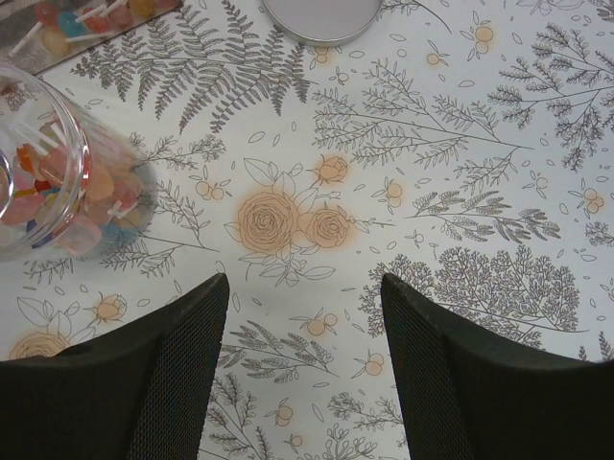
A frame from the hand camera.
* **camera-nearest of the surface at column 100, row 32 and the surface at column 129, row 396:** surface at column 129, row 396
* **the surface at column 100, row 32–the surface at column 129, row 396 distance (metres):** 0.254
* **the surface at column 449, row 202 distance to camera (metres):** 0.259
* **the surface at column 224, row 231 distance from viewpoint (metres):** 0.250
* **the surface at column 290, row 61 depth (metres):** 0.256
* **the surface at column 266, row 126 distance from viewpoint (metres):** 0.254
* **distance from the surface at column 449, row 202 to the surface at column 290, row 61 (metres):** 0.146
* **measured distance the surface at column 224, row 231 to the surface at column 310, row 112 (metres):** 0.099
